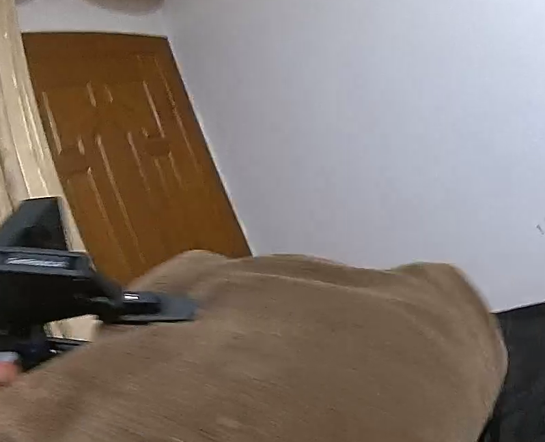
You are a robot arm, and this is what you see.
Tell me how far it is between the surface at (219,173) and the surface at (127,134). I need it in feet. Answer in JSON. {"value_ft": 1.6}
Tell me how far it is between the surface at (284,140) and the surface at (535,161). I need it in feet. Answer in JSON. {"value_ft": 3.1}
Tell me how far it is between the surface at (380,254) and the surface at (456,176). I need it in feet. Answer in JSON. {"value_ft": 1.4}
quick check: the surface at (380,254) or the surface at (535,161) closer to cam? Answer in JSON. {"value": "surface at (535,161)"}
Next: the surface at (219,173) or the surface at (127,134), which is closer to the camera? Answer in JSON. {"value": "surface at (127,134)"}
which one closer to camera, the surface at (284,140) or the surface at (456,176)? Answer in JSON. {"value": "surface at (456,176)"}
